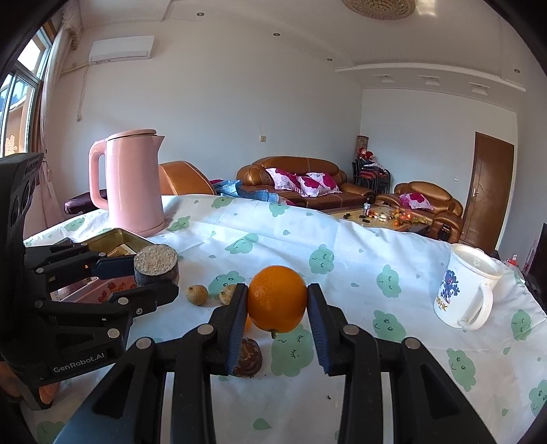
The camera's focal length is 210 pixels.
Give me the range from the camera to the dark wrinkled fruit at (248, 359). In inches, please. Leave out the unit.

5.9

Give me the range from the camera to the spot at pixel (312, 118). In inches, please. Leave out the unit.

124.7

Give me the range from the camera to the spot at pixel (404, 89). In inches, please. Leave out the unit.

114.3

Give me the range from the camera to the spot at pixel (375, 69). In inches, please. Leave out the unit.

100.2

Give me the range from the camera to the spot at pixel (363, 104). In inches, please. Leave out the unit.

147.0

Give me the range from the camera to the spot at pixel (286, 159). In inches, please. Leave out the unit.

114.0

